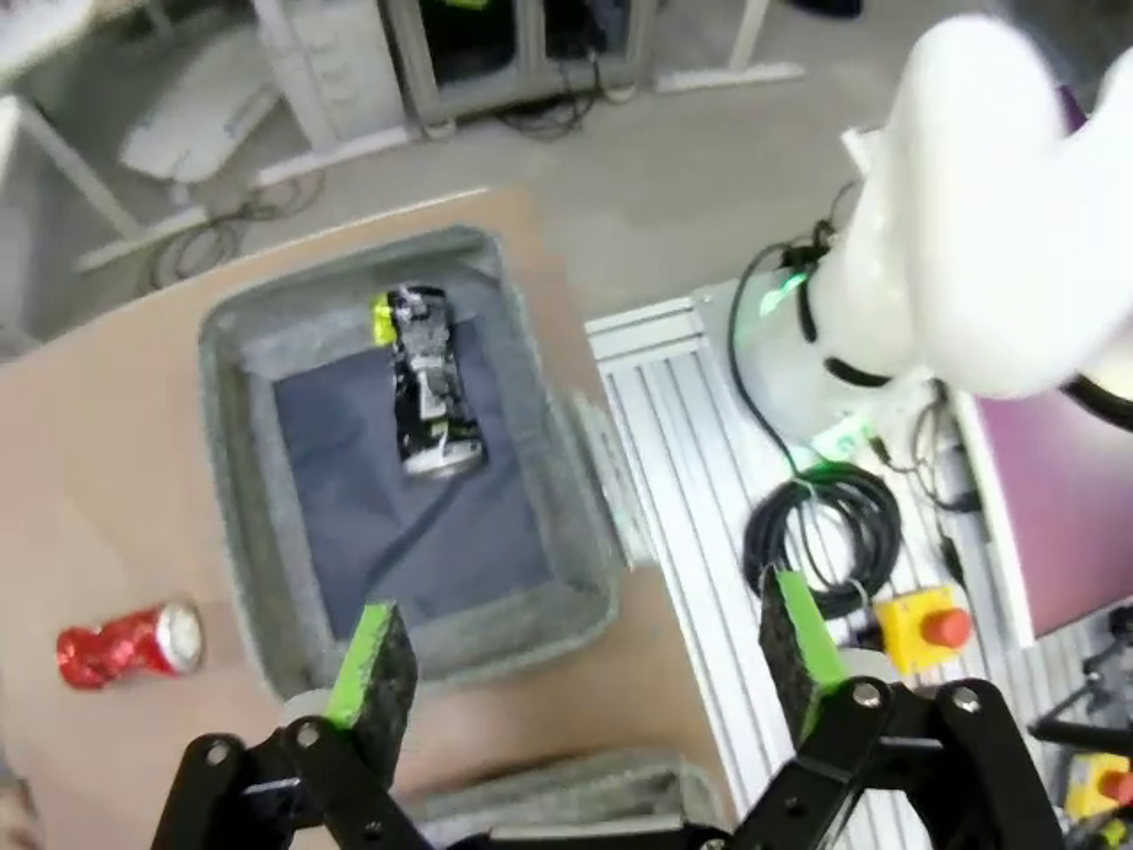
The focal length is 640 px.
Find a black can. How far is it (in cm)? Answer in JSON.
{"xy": [425, 381], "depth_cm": 41.3}
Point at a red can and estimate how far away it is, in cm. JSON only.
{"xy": [130, 645], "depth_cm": 36.7}
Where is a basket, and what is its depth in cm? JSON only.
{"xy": [231, 496], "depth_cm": 37.0}
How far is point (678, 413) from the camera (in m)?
0.616
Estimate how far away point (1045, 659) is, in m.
0.560
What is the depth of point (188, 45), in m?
1.747
